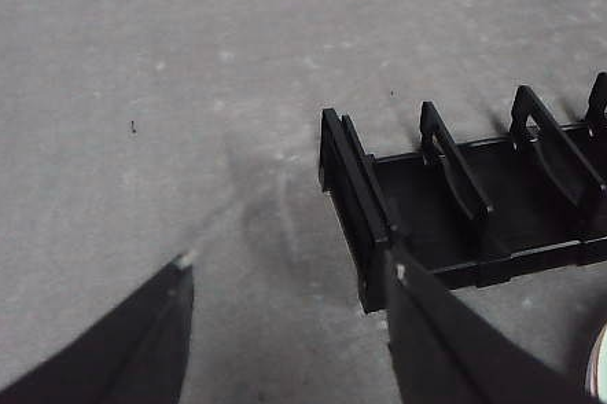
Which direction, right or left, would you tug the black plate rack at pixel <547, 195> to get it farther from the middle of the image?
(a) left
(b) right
(b) right
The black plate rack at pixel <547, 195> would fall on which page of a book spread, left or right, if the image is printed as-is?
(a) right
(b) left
(a) right
